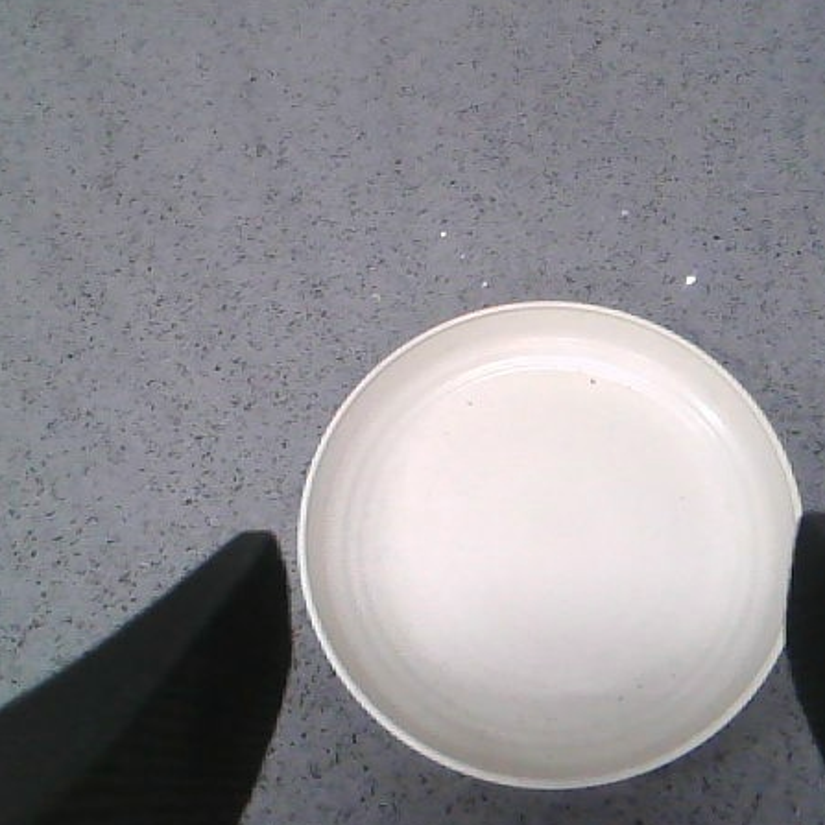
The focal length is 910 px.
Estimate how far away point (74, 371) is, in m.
0.422
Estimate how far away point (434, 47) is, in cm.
53.4
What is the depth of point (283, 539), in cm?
37.8
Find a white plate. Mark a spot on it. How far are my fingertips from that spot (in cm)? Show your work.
Where the fingertips would meet: at (533, 582), depth ~ 12.0 cm
White plate: at (550, 514), depth ~ 37.5 cm
Forward = object depth - fingertip depth = 37.5 - 12.0 = 25.5 cm
Right of the fingertips ~ 0.8 cm
Down from the fingertips ~ 3.6 cm
Distance = sqrt(forward**2 + right**2 + down**2) = sqrt(25.5**2 + 0.8**2 + 3.6**2) = 25.8 cm
